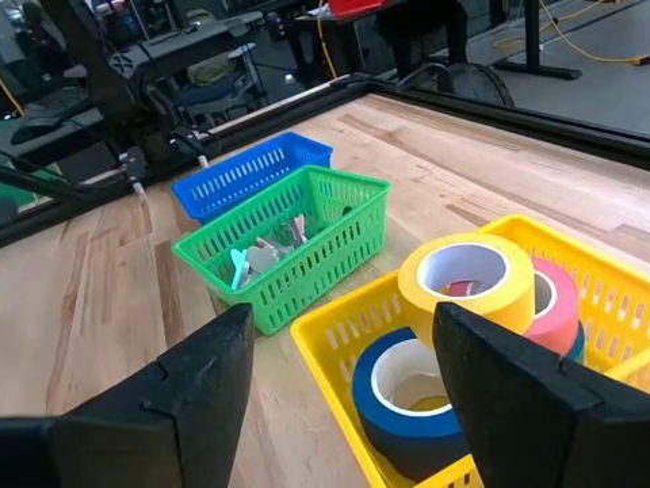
(1) Depth-wise, which is further back, the yellow roll at (463, 273) or pixel (546, 368)?
Solution: That's the yellow roll at (463, 273).
(2) which is nearer, pixel (517, 56) or the blue roll at (402, 395)
Solution: That's the blue roll at (402, 395).
(3) Camera-to-pixel (412, 267) range, in metres?
Solution: The camera is 0.220 m from pixel (412, 267).
(4) Say the depth of pixel (188, 161). (Unit: metres)
Solution: About 0.696 m from the camera.
(5) How far is pixel (469, 152) from me, looking through this camera, in metres?
Solution: 0.478 m.
(6) Figure out the depth difference between pixel (90, 380) and the closer pixel (532, 224)
(Unit: metres)
Solution: Estimated 0.081 m.
(7) How far apart, point to point, are the blue roll at (402, 395) and the yellow roll at (463, 273), in metres?
Solution: About 0.069 m, straight-line.
